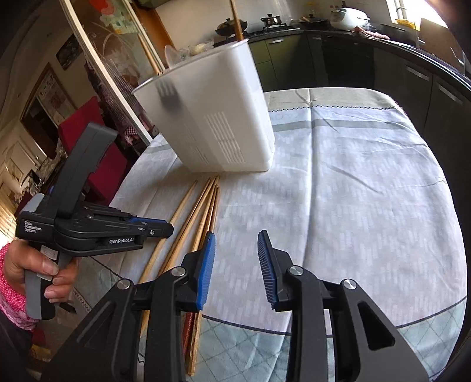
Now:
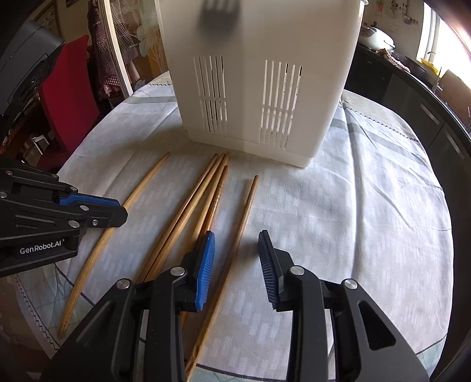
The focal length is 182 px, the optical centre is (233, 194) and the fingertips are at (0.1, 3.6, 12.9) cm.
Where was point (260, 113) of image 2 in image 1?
[219, 145]
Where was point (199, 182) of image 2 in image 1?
[198, 199]
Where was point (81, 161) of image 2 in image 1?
[121, 202]
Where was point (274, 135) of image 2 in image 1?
[234, 156]
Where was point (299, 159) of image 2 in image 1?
[259, 166]
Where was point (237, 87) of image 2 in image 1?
[199, 135]
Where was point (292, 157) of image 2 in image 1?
[253, 166]
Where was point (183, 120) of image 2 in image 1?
[182, 161]
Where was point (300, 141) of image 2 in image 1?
[252, 154]
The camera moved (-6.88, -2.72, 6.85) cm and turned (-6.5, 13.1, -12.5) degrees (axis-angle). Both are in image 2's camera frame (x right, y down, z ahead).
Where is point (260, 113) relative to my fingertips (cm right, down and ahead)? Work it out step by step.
Match in image 1: (219, 145)
Lens distortion: small
Corrected for the turn = (219, 145) rotated by (6.5, -13.1, 12.5) degrees = (189, 113)
Parallax in x = 189 - 260 = -71 px
Pixels from centre = 189 - 233 = -44 px
Depth = (focal length · move right - pixels from centre · move ahead) / parallax = (182 · (-6.88) - (-44) · 6.85) / (-71) = (-1252.16 - (-301.4)) / (-71) = -950.76 / (-71) = 13.4 cm
Right of the camera ≈ 2.1 cm
Down from the camera ≈ -6.5 cm
Offset = (right, down, depth) - fingertips = (2.1, -6.5, 13.4) - (0.1, 3.6, 12.9) = (2.0, -10.1, 0.5) cm
If I closed now, would that point be between the fingertips? no
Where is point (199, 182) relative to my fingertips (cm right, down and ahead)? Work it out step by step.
Match in image 1: (198, 199)
Lens distortion: small
Corrected for the turn = (198, 199) rotated by (6.5, -13.1, 12.5) degrees = (154, 165)
Parallax in x = 154 - 199 = -45 px
Pixels from centre = 154 - 233 = -79 px
Depth = (focal length · move right - pixels from centre · move ahead) / parallax = (182 · (-6.88) - (-79) · 6.85) / (-45) = (-1252.16 - (-541.15)) / (-45) = -711.01 / (-45) = 15.8 cm
Right of the camera = (x - centre x) · depth / focal length = (199 - 233) · 15.8 / 182 = -3.0 cm
Down from the camera = (y - centre y) · depth / focal length = (182 - 194) · 15.8 / 182 = -1.0 cm
Offset = (right, down, depth) - fingertips = (-3.0, -1.0, 15.8) - (0.1, 3.6, 12.9) = (-3.1, -4.6, 2.9) cm
If I closed now, would that point be between the fingertips? no
